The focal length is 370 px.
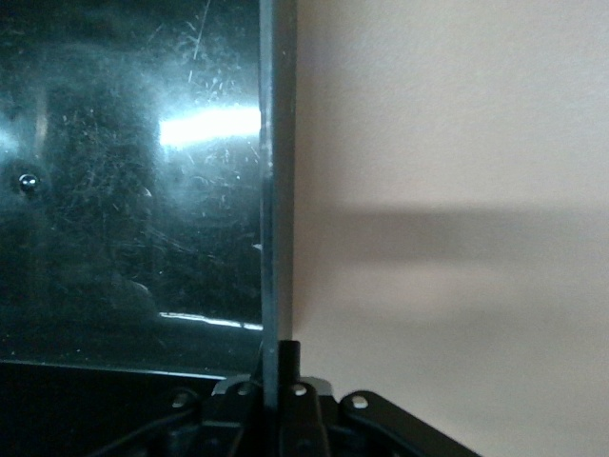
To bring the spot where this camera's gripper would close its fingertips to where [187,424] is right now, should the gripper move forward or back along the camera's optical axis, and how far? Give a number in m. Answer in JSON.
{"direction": "back", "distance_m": 0.059}

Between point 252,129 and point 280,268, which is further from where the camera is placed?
point 252,129

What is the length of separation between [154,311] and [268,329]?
0.438 ft

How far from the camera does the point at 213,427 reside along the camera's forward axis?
0.308 ft

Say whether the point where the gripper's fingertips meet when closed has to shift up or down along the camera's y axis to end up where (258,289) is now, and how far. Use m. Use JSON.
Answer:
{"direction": "up", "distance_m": 0.026}

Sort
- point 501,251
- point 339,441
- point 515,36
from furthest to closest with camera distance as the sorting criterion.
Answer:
point 501,251 → point 515,36 → point 339,441

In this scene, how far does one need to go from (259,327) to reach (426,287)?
98mm

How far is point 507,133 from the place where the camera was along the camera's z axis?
18.4 centimetres

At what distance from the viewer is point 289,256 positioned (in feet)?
0.54

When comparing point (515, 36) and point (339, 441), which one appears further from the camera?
point (515, 36)

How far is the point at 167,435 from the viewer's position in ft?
0.33

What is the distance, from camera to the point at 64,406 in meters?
0.19

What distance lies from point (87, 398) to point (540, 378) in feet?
0.83

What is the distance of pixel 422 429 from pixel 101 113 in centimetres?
20.7

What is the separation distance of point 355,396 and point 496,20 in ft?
0.59

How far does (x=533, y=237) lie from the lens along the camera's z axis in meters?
0.19

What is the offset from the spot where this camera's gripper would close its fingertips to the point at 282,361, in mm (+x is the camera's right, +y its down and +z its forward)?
(2, -11, -27)

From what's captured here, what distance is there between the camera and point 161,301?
21.4 centimetres

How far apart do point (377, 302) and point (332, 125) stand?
101 millimetres

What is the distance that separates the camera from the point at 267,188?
97 mm

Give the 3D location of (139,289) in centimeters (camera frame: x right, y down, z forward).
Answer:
(-9.8, 3.5, 21.3)

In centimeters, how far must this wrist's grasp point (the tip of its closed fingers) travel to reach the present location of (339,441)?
6.0

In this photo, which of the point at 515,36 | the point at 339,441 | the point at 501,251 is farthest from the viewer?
the point at 501,251

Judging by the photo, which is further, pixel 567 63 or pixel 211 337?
pixel 211 337

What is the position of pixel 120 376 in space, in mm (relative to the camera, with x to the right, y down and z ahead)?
(-106, 84, 208)

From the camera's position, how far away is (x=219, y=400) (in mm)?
114

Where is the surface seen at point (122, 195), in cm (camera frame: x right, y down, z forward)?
(-10.3, -1.9, 20.4)
